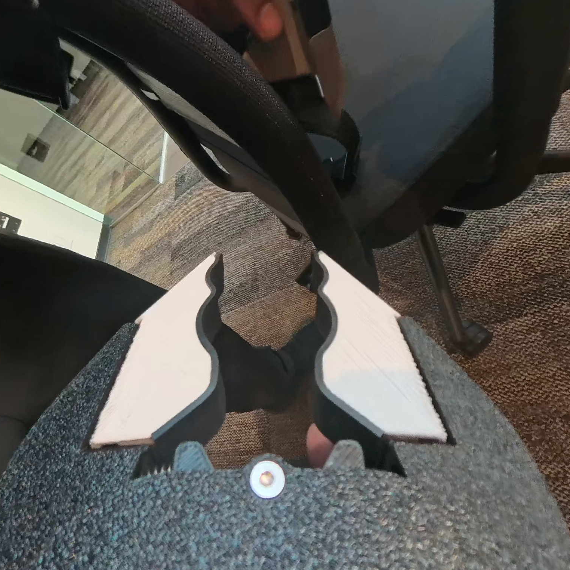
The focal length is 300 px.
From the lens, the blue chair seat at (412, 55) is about 13.2 in away.
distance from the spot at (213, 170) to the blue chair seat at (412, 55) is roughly 15.5 in
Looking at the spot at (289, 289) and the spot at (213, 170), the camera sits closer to the spot at (213, 170).
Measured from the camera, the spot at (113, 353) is 3.1 in away.
